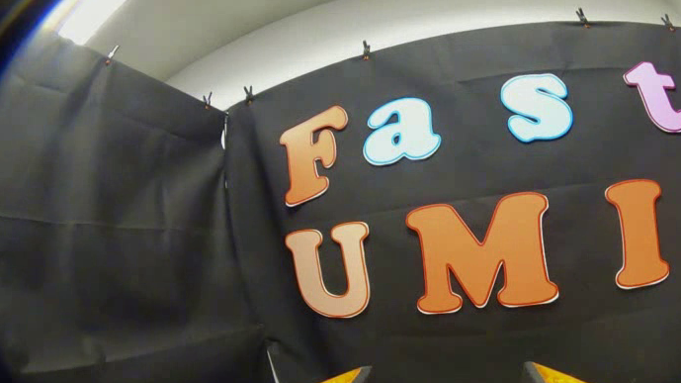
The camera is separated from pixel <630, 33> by 554 mm.
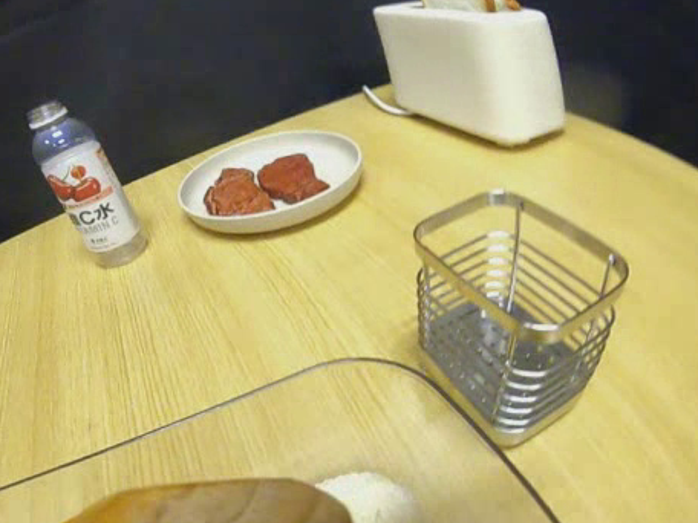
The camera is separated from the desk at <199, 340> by 370 mm.
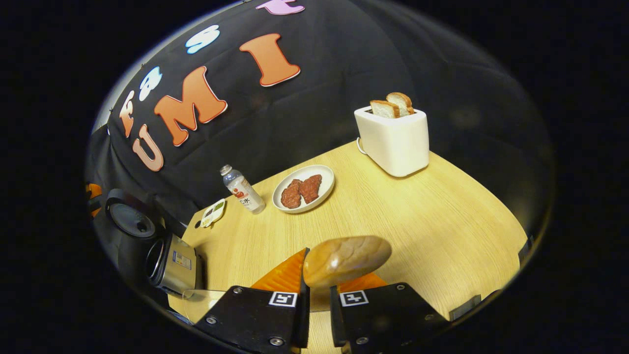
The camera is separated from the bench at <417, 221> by 246 mm.
